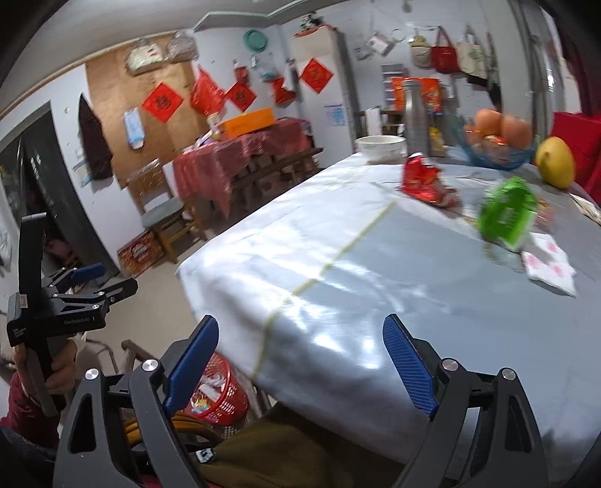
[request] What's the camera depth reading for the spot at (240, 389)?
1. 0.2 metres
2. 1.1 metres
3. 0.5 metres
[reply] 3
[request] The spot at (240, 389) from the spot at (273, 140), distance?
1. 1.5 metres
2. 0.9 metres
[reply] 1
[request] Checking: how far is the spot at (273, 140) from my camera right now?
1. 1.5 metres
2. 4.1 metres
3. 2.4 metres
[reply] 1
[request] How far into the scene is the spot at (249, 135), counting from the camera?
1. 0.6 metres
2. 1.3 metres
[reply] 2
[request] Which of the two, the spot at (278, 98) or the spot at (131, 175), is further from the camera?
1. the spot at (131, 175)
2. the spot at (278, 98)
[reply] 2
